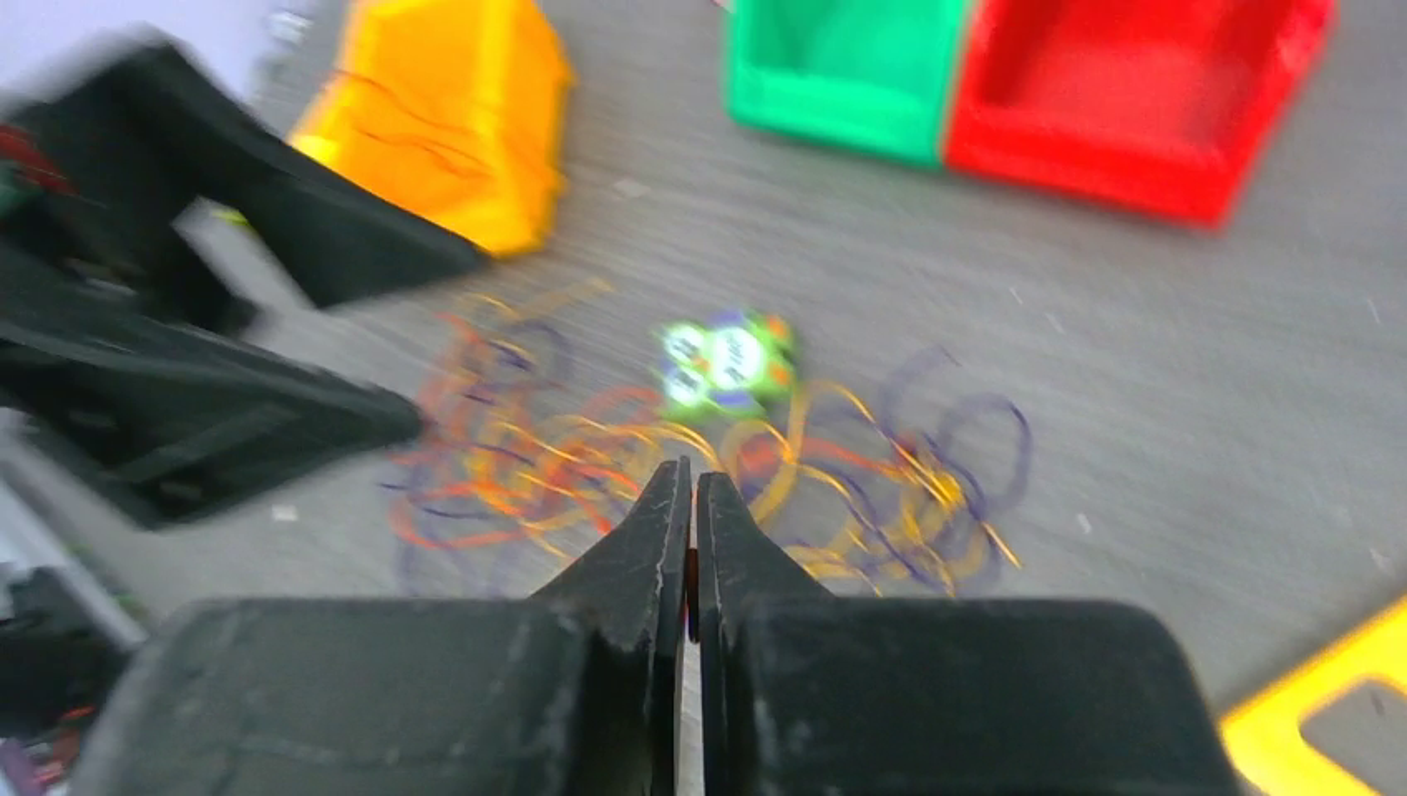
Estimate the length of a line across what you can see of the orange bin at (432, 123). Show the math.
Real size ≈ 15.4 cm
Edge pixels: (343, 45), (558, 150)
Size in the image = √((558 − 343)² + (150 − 45)²) = 239 px
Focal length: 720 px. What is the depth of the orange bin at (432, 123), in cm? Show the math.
Distance = focal length × real size ÷ size in the image = 720 × 15.4 ÷ 239 = 46.4 cm
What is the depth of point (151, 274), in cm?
22.0
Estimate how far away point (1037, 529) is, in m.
0.30
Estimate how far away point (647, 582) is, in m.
0.09
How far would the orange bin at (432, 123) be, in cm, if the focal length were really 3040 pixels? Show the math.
Distance = focal length × real size ÷ size in the image = 3040 × 15.4 ÷ 239 = 195.9 cm
